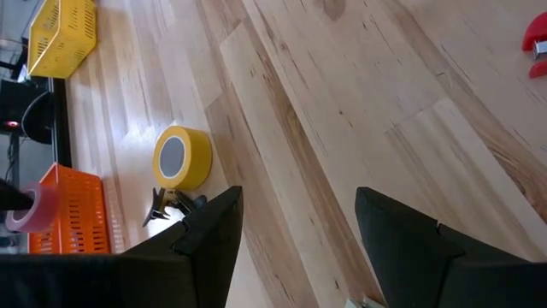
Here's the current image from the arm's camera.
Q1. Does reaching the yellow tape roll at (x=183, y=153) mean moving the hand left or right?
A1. Left

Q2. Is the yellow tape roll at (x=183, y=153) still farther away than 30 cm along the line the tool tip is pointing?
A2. No

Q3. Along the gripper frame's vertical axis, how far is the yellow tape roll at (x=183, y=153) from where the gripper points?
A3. Down: 2.9 cm

